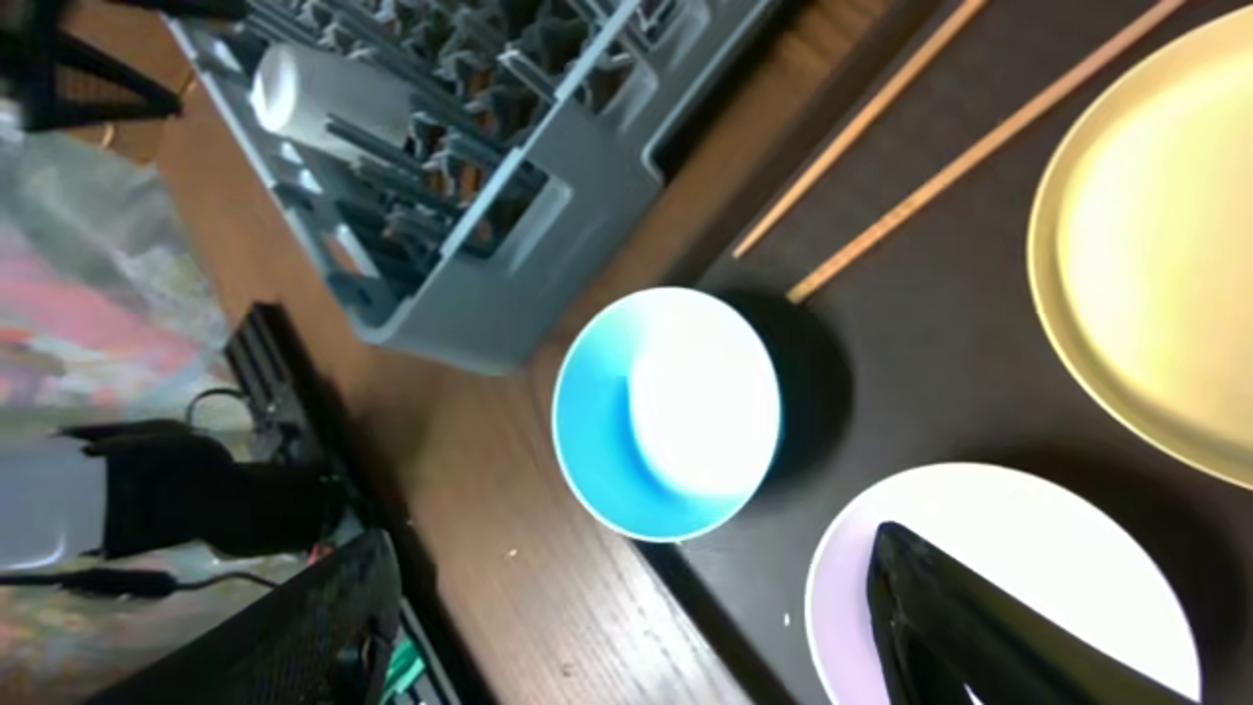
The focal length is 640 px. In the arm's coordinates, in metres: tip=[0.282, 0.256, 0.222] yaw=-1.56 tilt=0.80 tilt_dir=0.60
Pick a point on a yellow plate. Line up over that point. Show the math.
Yellow plate: at (1142, 216)
Spot straight below the gripper: (851, 523)
Offset right in the image ≈ 0.112 m
Offset up in the image ≈ 0.122 m
Image right, in the arm's axes = (cos(yaw), sin(yaw)) = (cos(-1.56), sin(-1.56)) = (0.011, -1.000)
Image up, in the arm's axes = (-sin(yaw), cos(yaw)) = (1.000, 0.011)
Move = offset right × image right + offset up × image up = 0.112 × (0.011, -1.000) + 0.122 × (1.000, 0.011) = (0.123, -0.111) m
Target = tip + move = (0.282, 0.256) + (0.123, -0.111) = (0.405, 0.145) m
Distance to move = √(0.123² + (-0.111)²) = 0.166 m
Lined up already (within 0.02 m)? 0.166 ≥ 0.02, so no
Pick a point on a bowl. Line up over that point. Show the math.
Bowl: at (668, 408)
Spot straight below the gripper: (851, 523)
Offset right in the image ≈ -0.100 m
Offset up in the image ≈ 0.055 m
Image right, in the arm's axes = (cos(yaw), sin(yaw)) = (cos(-1.56), sin(-1.56)) = (0.011, -1.000)
Image up, in the arm's axes = (-sin(yaw), cos(yaw)) = (1.000, 0.011)
Move = offset right × image right + offset up × image up = -0.100 × (0.011, -1.000) + 0.055 × (1.000, 0.011) = (0.054, 0.101) m
Target = tip + move = (0.282, 0.256) + (0.054, 0.101) = (0.336, 0.357) m
Distance to move = √(0.054² + 0.101²) = 0.115 m
Lined up already (within 0.02 m)? 0.115 ≥ 0.02, so no
